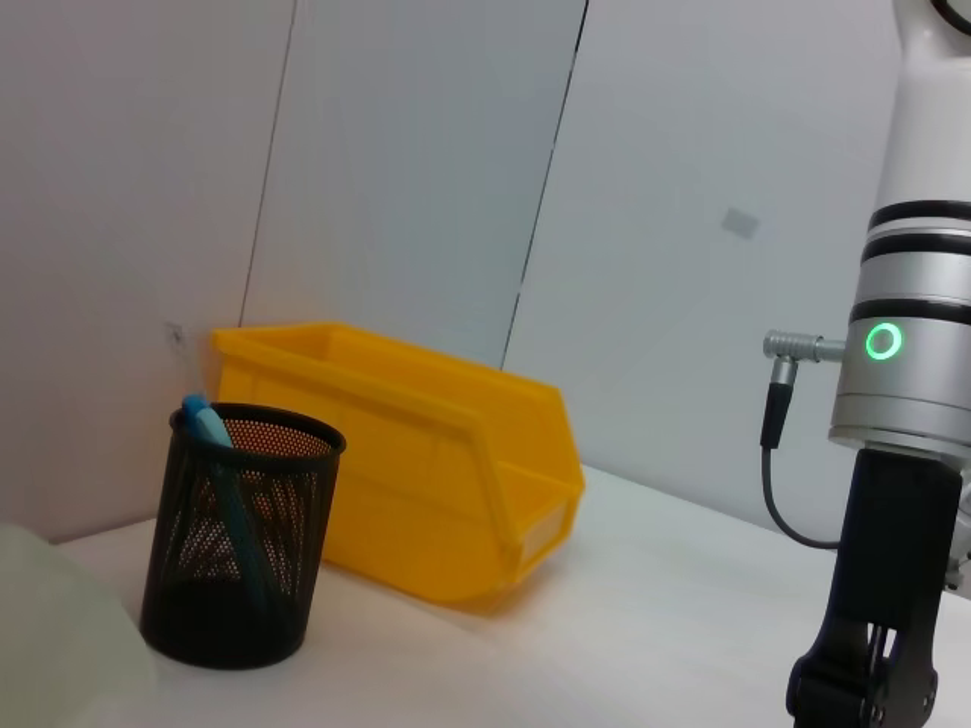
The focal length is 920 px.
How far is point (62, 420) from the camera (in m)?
0.494
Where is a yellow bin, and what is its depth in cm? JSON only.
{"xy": [411, 457], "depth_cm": 51.9}
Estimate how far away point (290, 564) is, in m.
0.430
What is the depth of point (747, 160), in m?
0.846
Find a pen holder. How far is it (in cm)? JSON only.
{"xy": [235, 531], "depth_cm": 41.3}
